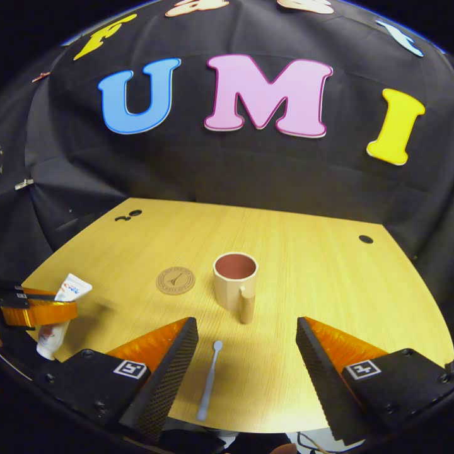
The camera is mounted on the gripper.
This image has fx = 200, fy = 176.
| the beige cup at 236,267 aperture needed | 66 mm |
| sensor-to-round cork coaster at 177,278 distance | 417 mm |
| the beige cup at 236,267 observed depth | 363 mm |
